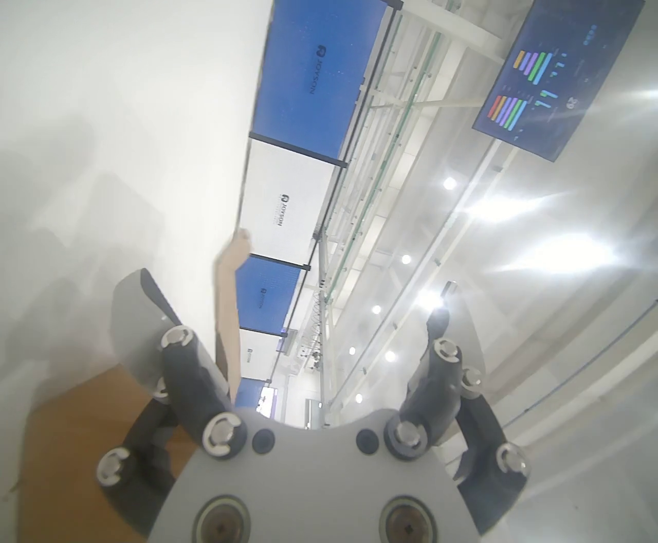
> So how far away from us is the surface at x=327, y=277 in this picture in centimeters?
Around 696cm
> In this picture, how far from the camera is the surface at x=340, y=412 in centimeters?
Around 664cm
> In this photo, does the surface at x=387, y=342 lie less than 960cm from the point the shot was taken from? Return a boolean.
True
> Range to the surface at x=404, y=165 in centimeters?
Around 536cm
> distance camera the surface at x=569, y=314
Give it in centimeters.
Around 369cm
